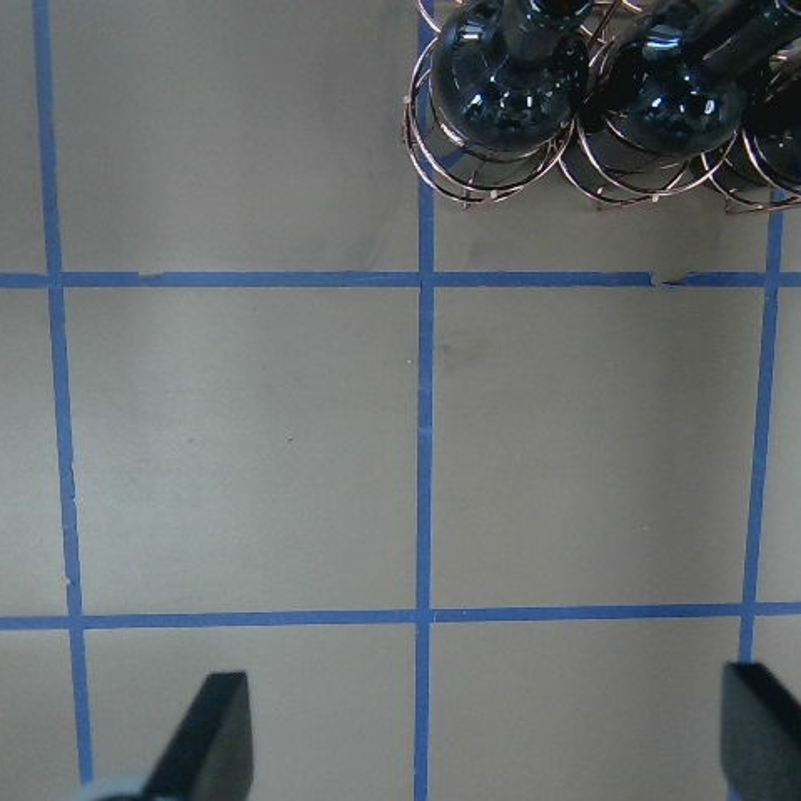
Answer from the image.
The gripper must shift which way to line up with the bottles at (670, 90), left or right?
right
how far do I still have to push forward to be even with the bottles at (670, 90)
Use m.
0.197 m
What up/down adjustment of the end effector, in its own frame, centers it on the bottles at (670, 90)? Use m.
0.178 m up
